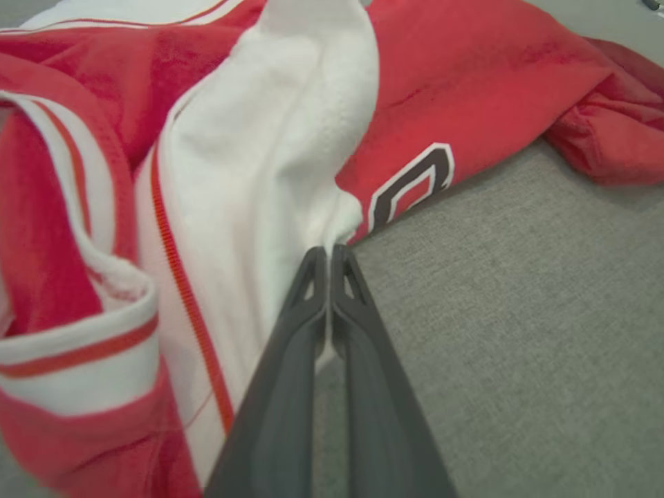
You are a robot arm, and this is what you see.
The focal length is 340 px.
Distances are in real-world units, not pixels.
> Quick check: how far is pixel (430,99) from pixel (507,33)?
5.9 cm
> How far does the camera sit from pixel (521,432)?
11.0 cm
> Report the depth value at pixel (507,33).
15.2 cm
